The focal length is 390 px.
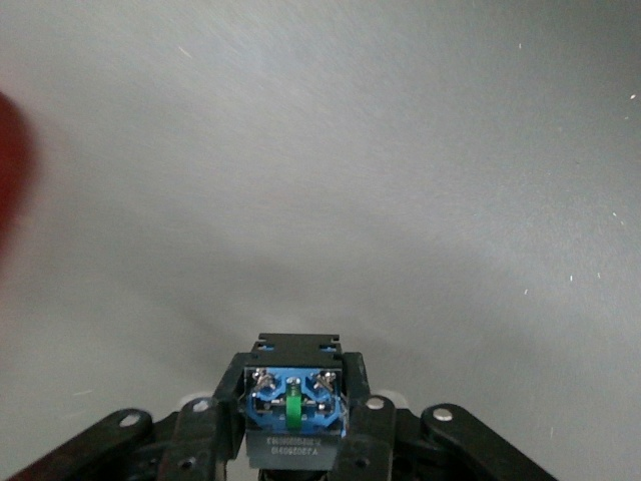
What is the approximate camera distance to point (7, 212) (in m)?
0.234

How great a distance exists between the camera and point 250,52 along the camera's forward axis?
0.666 ft

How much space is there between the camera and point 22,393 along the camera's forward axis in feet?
0.851

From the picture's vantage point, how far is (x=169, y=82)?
0.689ft

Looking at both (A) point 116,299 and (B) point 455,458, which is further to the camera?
(A) point 116,299

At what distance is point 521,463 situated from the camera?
9.0 centimetres

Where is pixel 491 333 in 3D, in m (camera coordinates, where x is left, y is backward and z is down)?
(-0.097, -0.223, 0.051)

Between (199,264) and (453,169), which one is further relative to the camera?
(199,264)

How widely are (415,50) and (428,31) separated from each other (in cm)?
1.1

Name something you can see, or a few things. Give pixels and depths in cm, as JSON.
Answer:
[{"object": "black-and-blue button", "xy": [294, 386], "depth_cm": 13.5}]

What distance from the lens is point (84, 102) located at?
21.6 centimetres

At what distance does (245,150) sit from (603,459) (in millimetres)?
279

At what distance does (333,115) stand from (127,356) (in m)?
0.196

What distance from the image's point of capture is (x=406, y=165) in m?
0.208

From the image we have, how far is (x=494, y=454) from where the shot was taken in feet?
0.304

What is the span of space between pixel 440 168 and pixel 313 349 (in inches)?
4.69

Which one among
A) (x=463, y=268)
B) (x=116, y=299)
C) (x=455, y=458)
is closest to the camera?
(x=455, y=458)

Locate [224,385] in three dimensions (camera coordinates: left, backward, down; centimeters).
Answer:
(3.4, -13.3, 4.8)
